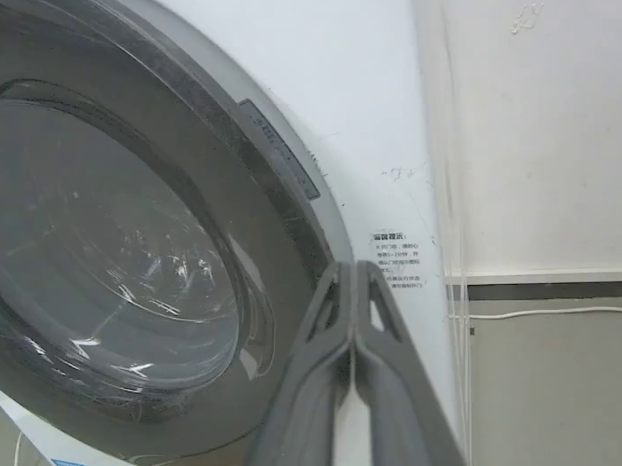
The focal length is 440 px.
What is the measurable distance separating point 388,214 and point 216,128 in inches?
4.66

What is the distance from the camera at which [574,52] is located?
0.663 meters

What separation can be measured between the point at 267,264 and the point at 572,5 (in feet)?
2.169

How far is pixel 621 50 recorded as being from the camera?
64.1 cm

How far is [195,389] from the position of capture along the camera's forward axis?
425 mm

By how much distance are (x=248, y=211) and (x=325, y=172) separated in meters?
0.057

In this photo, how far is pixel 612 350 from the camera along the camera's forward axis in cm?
73.8

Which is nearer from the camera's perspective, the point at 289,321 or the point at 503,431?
the point at 289,321

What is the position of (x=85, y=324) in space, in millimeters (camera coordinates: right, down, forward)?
(-251, 102, 502)

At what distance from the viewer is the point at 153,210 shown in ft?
1.319

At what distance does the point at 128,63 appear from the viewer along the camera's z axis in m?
0.235

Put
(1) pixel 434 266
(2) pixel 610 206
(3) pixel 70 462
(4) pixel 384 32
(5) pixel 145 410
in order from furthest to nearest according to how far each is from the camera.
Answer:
1. (2) pixel 610 206
2. (3) pixel 70 462
3. (5) pixel 145 410
4. (1) pixel 434 266
5. (4) pixel 384 32

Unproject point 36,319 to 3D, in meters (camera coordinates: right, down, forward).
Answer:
(-0.297, 0.095, 0.489)

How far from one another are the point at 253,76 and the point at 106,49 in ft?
0.258

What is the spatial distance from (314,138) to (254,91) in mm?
44

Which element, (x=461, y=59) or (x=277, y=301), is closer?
(x=277, y=301)

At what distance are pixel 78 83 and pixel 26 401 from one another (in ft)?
1.309

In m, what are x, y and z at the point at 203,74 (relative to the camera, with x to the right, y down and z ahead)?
(-0.055, -0.082, 0.232)

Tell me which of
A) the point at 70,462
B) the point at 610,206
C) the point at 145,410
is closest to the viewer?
the point at 145,410

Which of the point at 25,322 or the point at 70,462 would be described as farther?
the point at 70,462

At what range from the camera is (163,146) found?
268 millimetres

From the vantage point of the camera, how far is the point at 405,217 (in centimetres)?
28.0

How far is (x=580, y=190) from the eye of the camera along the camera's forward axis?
76.1 centimetres
